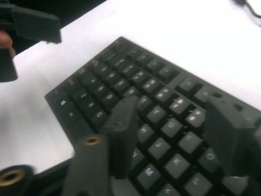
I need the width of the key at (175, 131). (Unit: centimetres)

1.4 centimetres

